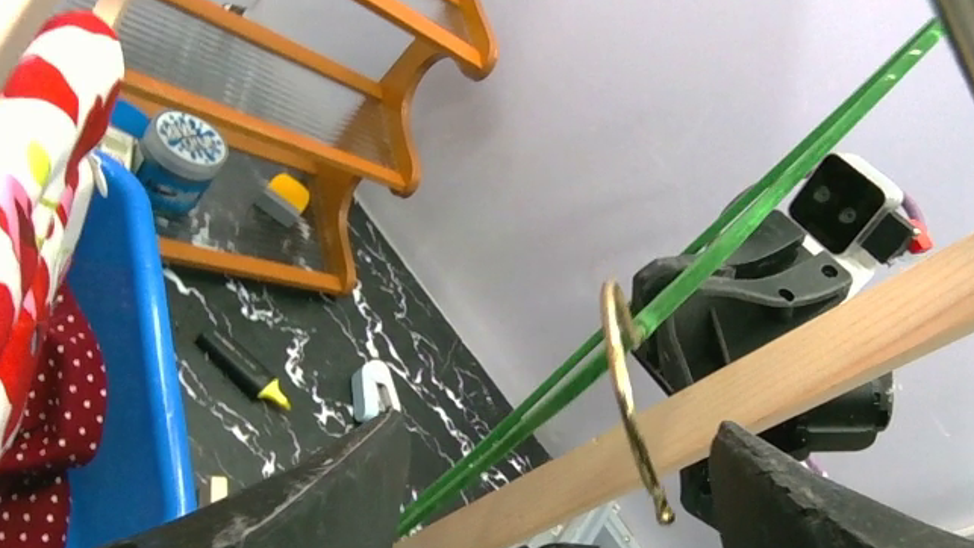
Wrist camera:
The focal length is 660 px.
**If the robot turned its wrist camera as little as possible so that the blue bin @ column 132, row 488 ended up dead centre, would it turn left or right?**
Left

**Sliding the camera sideways to get the blue bin @ column 132, row 488 out of the shot quickest, which way should it move, left or right?**
Right

